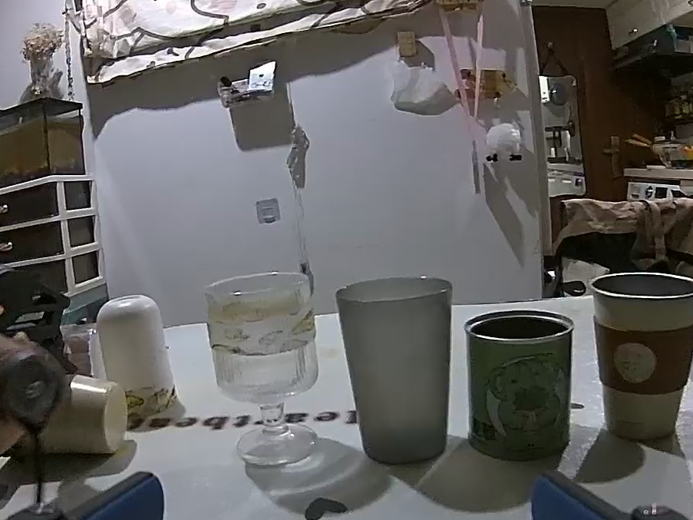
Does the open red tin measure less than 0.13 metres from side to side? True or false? open red tin not visible
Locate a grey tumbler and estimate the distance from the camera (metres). (398,366), 0.35 metres
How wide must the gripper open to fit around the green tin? about 0.07 metres
